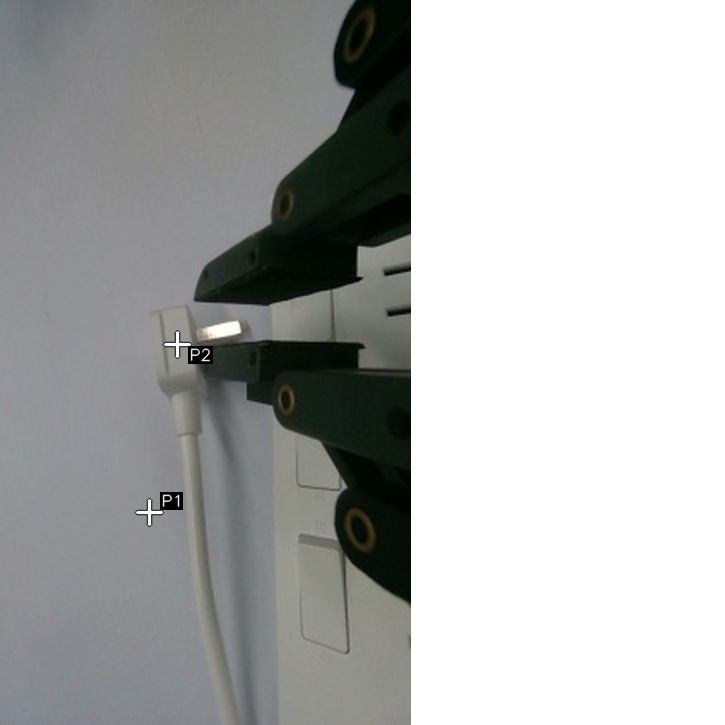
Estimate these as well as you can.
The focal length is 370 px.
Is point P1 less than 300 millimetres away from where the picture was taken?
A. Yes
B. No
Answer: A
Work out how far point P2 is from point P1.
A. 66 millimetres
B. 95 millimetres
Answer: B
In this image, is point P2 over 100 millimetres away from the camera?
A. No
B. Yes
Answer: B
